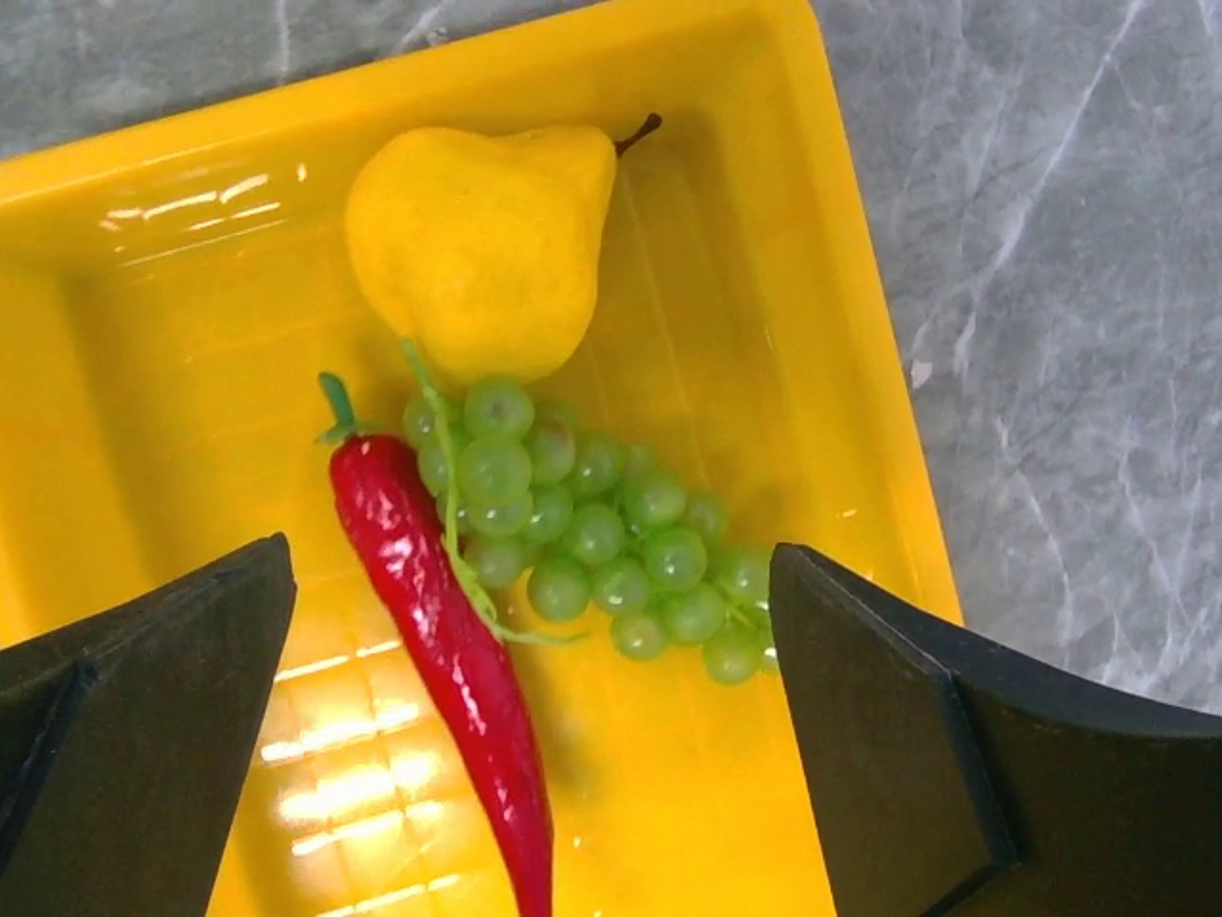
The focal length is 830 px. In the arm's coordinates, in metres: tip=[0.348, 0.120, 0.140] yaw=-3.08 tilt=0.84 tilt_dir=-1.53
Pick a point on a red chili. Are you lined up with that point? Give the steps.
Red chili: at (382, 497)
Going straight down, the gripper lands at: (537, 513)
Offset right in the image ≈ -0.045 m
Offset up in the image ≈ 0.003 m
Image right, in the arm's axes = (cos(yaw), sin(yaw)) = (cos(-3.08), sin(-3.08)) = (-0.998, -0.062)
Image up, in the arm's axes = (-sin(yaw), cos(yaw)) = (0.062, -0.998)
Move = offset right × image right + offset up × image up = -0.045 × (-0.998, -0.062) + 0.003 × (0.062, -0.998) = (0.045, 0.000) m
Goal = tip + move = (0.348, 0.120) + (0.045, 0.000) = (0.393, 0.120) m
Distance to move = √(0.045² + 0.000²) = 0.045 m
Lined up (within 0.02 m)? 0.045 ≥ 0.02, so no
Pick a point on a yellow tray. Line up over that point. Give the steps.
Yellow tray: at (117, 291)
Going straight down, the gripper lands at: (537, 513)
Offset right in the image ≈ -0.134 m
Offset up in the image ≈ 0.067 m
Image right, in the arm's axes = (cos(yaw), sin(yaw)) = (cos(-3.08), sin(-3.08)) = (-0.998, -0.062)
Image up, in the arm's axes = (-sin(yaw), cos(yaw)) = (0.062, -0.998)
Move = offset right × image right + offset up × image up = -0.134 × (-0.998, -0.062) + 0.067 × (0.062, -0.998) = (0.138, -0.059) m
Goal = tip + move = (0.348, 0.120) + (0.138, -0.059) = (0.486, 0.061) m
Distance to move = √(0.138² + (-0.059)²) = 0.150 m
Lined up before the move (within 0.02 m)? 0.150 ≥ 0.02, so no
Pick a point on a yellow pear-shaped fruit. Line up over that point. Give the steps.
Yellow pear-shaped fruit: at (478, 209)
Going straight down, the gripper lands at: (537, 513)
Offset right in the image ≈ -0.014 m
Offset up in the image ≈ 0.077 m
Image right, in the arm's axes = (cos(yaw), sin(yaw)) = (cos(-3.08), sin(-3.08)) = (-0.998, -0.062)
Image up, in the arm's axes = (-sin(yaw), cos(yaw)) = (0.062, -0.998)
Move = offset right × image right + offset up × image up = -0.014 × (-0.998, -0.062) + 0.077 × (0.062, -0.998) = (0.019, -0.076) m
Goal = tip + move = (0.348, 0.120) + (0.019, -0.076) = (0.367, 0.044) m
Distance to move = √(0.019² + (-0.076)²) = 0.078 m
Lined up before the move (within 0.02 m)? 0.078 ≥ 0.02, so no
